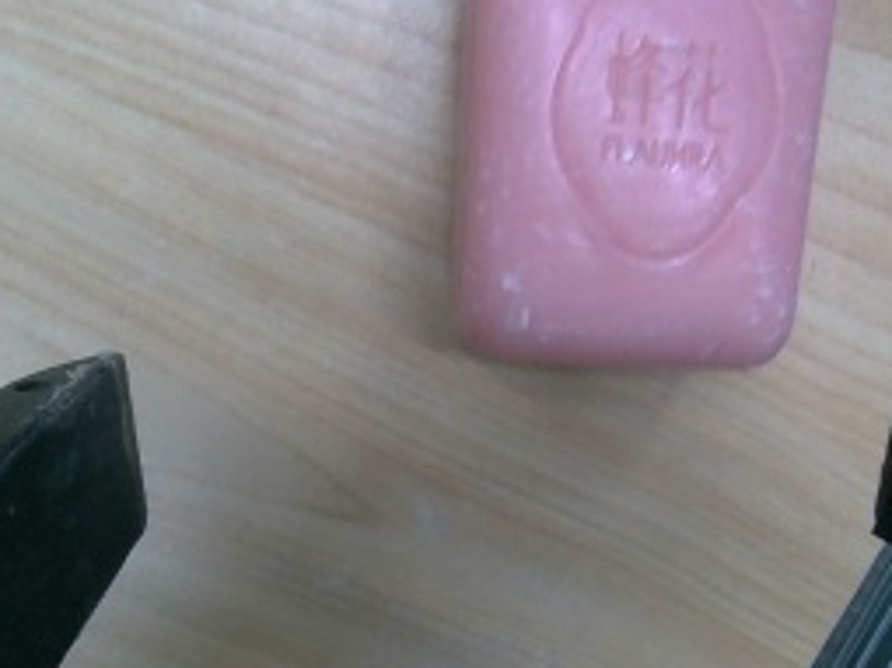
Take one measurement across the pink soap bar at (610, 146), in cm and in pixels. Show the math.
Physical span: about 5.0 cm
Endpoints: (468, 140), (814, 156)
Span in the image = sqrt((814 - 468)^2 + (156 - 140)^2) = 346 px
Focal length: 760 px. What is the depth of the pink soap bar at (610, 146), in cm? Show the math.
Depth = focal length * physical span / span in the image = 760 * 5.0 / 346 = 11.0 cm
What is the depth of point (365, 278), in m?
0.13
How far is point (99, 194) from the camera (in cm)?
12.6
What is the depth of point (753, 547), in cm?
15.3
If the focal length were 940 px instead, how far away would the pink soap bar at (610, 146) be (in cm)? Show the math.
Depth = focal length * physical span / span in the image = 940 * 5.0 / 346 = 13.6 cm
